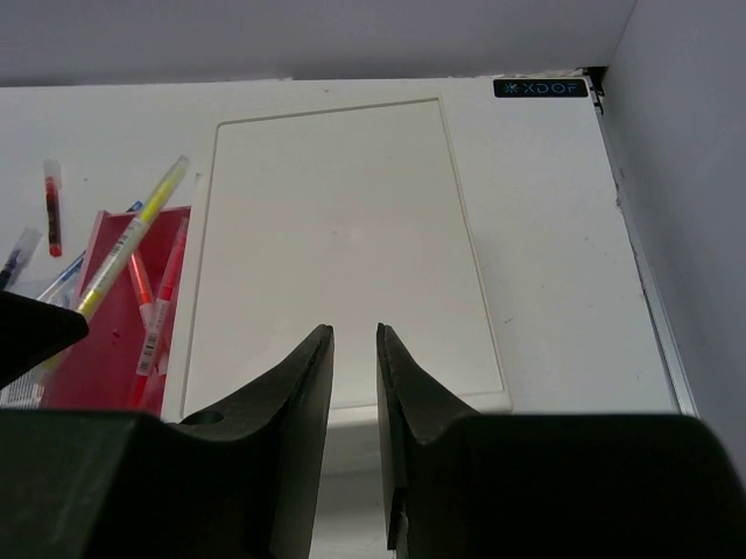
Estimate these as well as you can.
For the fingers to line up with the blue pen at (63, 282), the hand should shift 305mm to the left.
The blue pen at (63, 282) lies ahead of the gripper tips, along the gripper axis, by 205mm.
